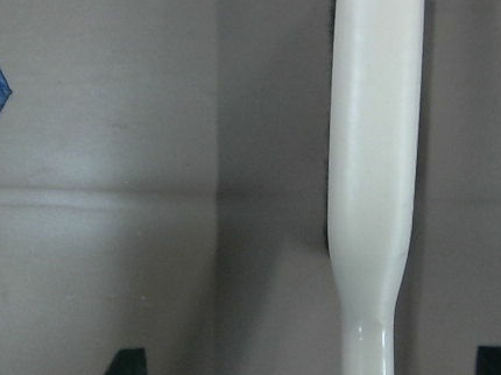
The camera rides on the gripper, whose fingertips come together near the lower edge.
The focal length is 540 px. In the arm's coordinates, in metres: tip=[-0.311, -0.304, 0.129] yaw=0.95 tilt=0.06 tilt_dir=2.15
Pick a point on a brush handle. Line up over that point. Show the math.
Brush handle: pixel (378, 46)
Where the gripper would land: (292, 256)
Offset right in the picture ~ 0.036 m
Offset up in the picture ~ 0.104 m
Picture right, in the arm's axes = (cos(yaw), sin(yaw)) = (cos(0.95), sin(0.95)) = (0.582, 0.813)
Picture up, in the arm's axes = (-sin(yaw), cos(yaw)) = (-0.813, 0.582)
Move = offset right * picture right + offset up * picture up = 0.036 * (0.582, 0.813) + 0.104 * (-0.813, 0.582) = (-0.064, 0.090) m
New position = tip + move = (-0.311, -0.304) + (-0.064, 0.090) = (-0.375, -0.214) m
Length of the move = sqrt((-0.064)**2 + 0.090**2) = 0.110 m
Lined up already (within 0.02 m)? 0.110 >= 0.02, so no
